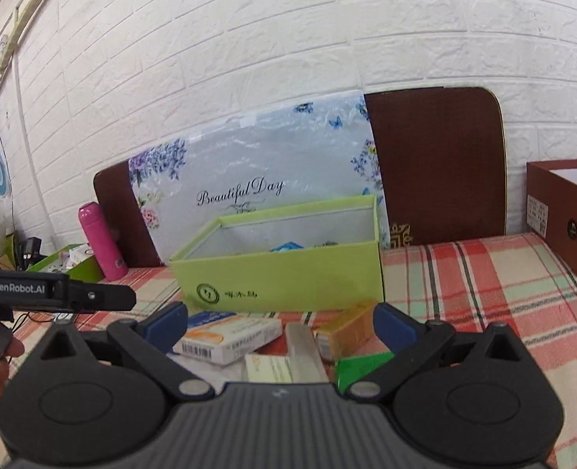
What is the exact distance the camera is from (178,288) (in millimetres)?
492

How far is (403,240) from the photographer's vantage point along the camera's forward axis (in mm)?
453

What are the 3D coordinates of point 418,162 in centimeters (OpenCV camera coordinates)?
(19.6, -10.7, 39.7)

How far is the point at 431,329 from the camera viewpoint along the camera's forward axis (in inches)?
3.25

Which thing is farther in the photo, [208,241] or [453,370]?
[208,241]

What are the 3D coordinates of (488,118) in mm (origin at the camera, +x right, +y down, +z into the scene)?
(302, -174, 336)

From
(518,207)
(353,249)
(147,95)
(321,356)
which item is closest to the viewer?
(321,356)

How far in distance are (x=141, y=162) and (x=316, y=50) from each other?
0.401m

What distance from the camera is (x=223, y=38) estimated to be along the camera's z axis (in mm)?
414

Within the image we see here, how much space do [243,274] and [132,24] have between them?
573 millimetres

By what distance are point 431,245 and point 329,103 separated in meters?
0.270

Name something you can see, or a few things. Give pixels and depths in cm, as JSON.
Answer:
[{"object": "lime-green cardboard box", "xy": [279, 281], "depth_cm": 34.5}]

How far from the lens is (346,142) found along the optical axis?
0.416 metres

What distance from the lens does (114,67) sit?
48.5 cm

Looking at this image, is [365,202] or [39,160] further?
[39,160]

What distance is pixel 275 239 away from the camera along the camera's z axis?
50.1cm

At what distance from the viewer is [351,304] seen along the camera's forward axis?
1.095 feet

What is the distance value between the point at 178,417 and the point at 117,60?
0.697 meters
